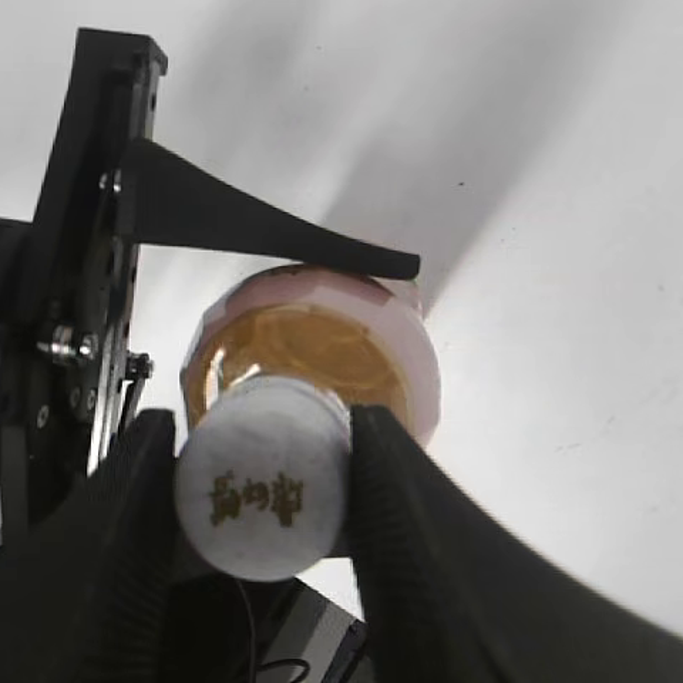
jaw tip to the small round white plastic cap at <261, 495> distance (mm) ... 11
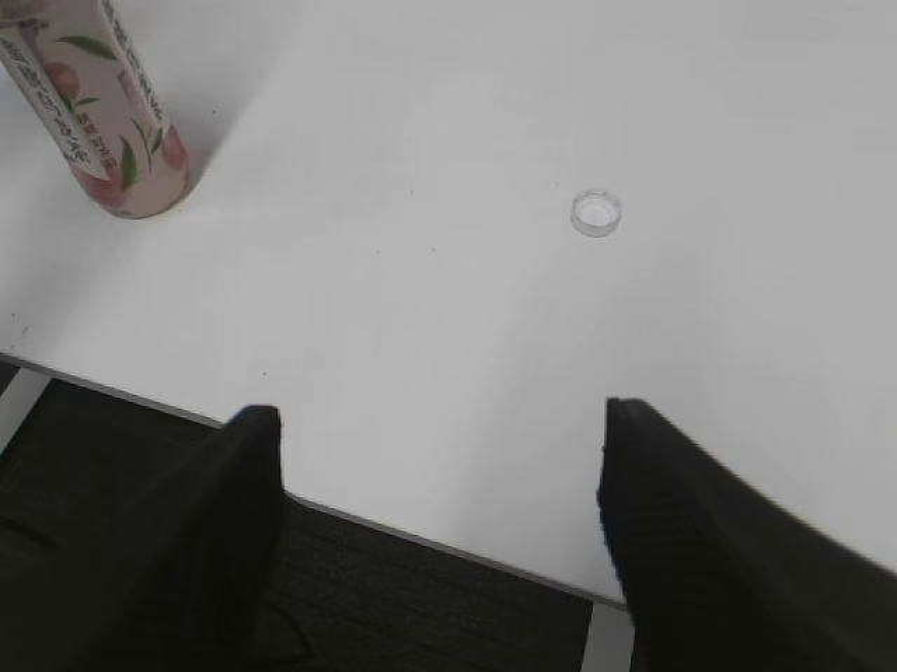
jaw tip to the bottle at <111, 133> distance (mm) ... 334
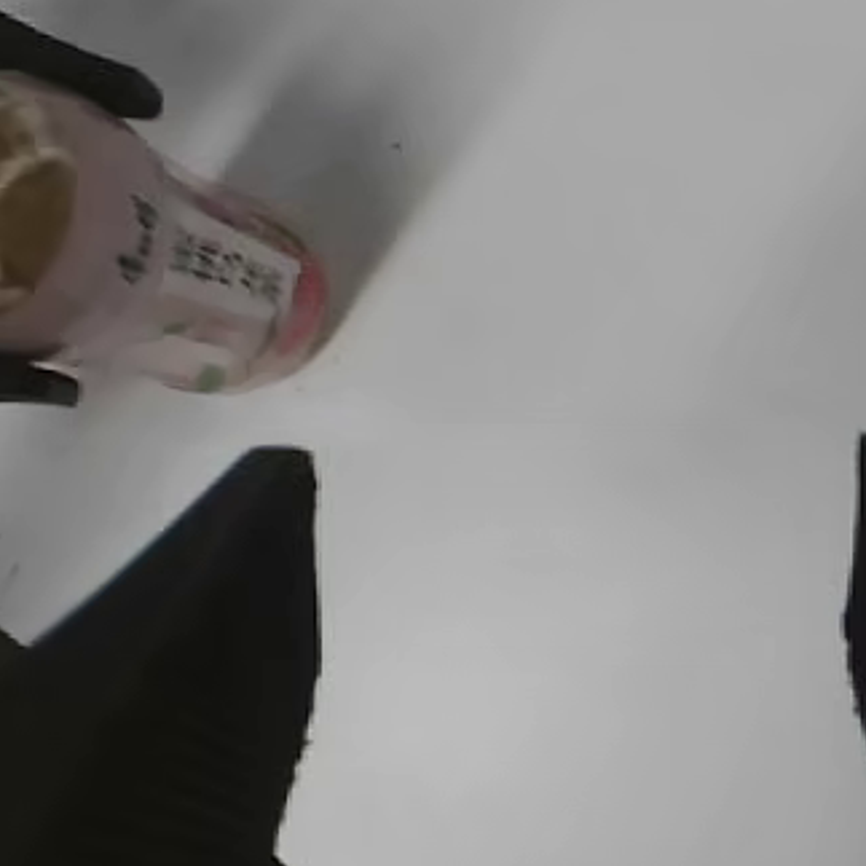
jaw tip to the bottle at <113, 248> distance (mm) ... 195
